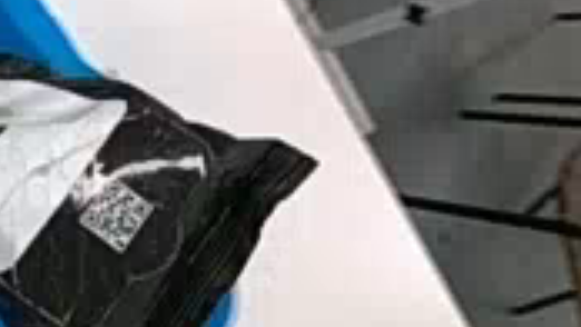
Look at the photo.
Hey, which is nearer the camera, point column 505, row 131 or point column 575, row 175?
Of the two, point column 505, row 131 and point column 575, row 175, the one nearest the camera is point column 575, row 175.
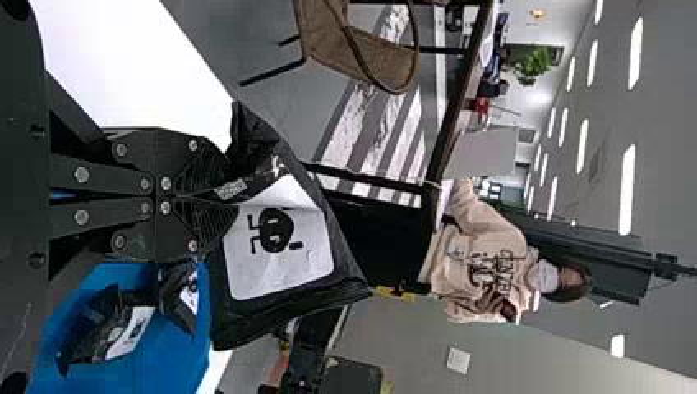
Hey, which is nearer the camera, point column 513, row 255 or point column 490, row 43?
Of the two, point column 513, row 255 and point column 490, row 43, the one nearest the camera is point column 513, row 255.
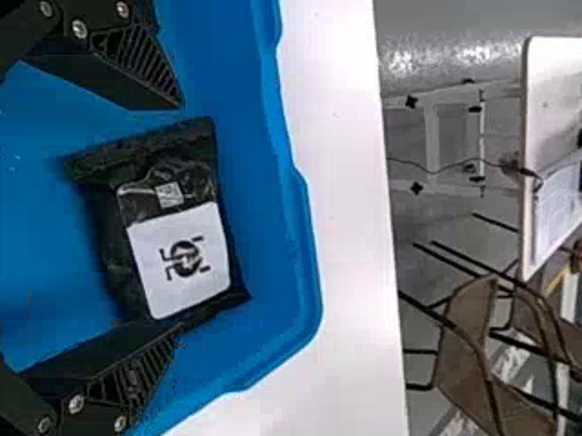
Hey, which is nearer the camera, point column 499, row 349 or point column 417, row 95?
Of the two, point column 499, row 349 and point column 417, row 95, the one nearest the camera is point column 417, row 95.
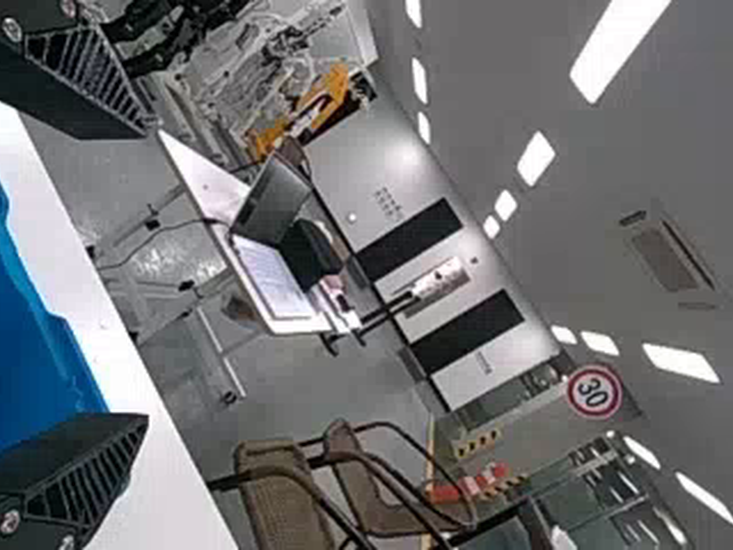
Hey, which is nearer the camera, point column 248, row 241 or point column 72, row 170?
Of the two, point column 248, row 241 and point column 72, row 170, the one nearest the camera is point column 248, row 241.
